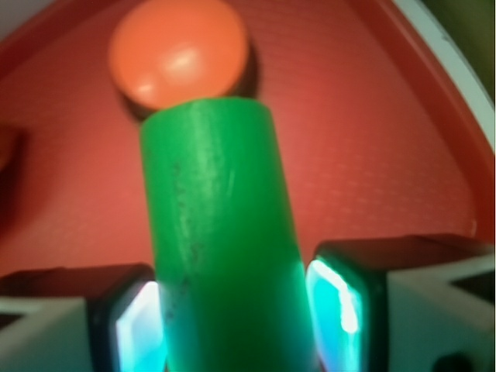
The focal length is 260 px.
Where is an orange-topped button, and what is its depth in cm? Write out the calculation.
Location: (180, 50)
Endpoints: (109, 55), (247, 55)
Size in the image = 247 - 109 = 138 px
Physical size ≈ 7.5 cm
Depth = focal length · physical size / size in the image = 260 · 7.5 / 138 = 14.1 cm
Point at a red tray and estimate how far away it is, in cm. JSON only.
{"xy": [388, 156], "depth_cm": 15.3}
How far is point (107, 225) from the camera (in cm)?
15.7
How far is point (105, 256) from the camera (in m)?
0.15
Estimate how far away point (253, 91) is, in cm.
16.1
